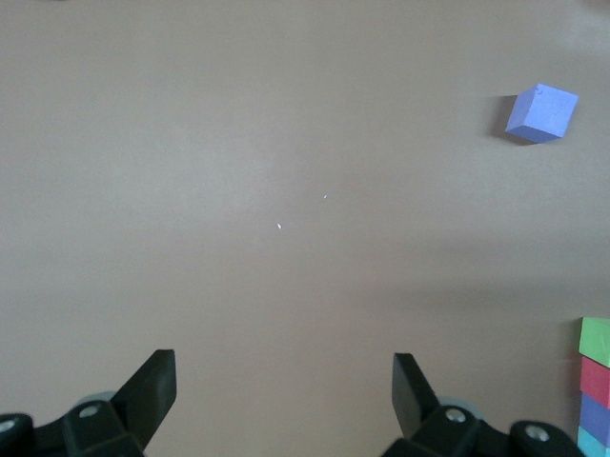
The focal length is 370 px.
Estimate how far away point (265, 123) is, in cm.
60.0
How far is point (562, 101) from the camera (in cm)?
52.0
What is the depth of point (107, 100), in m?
0.609
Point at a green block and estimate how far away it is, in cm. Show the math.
Pixel: (596, 337)
Opposite edges: (594, 317), (594, 360)
Span in the image = 360 - 317 = 43 px
Real span ≈ 6.6 cm
Depth = focal length × real span / span in the image = 370 × 6.6 / 43 = 56.8 cm
